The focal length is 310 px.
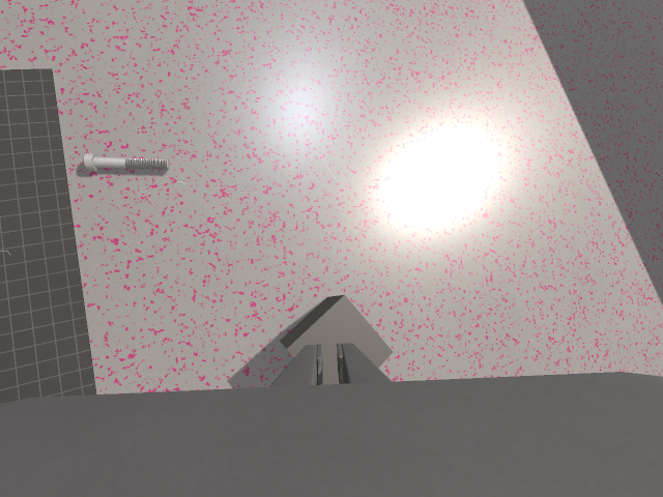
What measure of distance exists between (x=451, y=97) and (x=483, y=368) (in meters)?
0.207

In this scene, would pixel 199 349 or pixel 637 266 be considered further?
pixel 637 266

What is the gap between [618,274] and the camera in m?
0.262

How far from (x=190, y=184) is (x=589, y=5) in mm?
425

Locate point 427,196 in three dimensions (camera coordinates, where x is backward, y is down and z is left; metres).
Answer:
(-0.229, -0.038, -0.070)

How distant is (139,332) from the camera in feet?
0.553

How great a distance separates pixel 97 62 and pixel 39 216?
3.89 inches

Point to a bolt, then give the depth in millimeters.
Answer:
(122, 163), 175 millimeters

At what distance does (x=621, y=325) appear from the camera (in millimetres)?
252

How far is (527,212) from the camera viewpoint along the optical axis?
0.249 m

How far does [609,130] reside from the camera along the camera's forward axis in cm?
29.1

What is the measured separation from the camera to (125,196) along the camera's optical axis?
0.179 metres

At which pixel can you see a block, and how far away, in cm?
(335,330), 15.6 cm

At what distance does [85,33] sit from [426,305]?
0.898 ft

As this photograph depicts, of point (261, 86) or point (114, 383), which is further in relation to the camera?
point (261, 86)

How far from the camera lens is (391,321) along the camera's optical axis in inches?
8.07

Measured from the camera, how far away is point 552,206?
0.257 meters

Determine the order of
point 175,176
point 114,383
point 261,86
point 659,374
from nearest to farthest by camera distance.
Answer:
1. point 114,383
2. point 175,176
3. point 261,86
4. point 659,374

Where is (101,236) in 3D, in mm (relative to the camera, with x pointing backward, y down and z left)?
(-172, -7, 127)
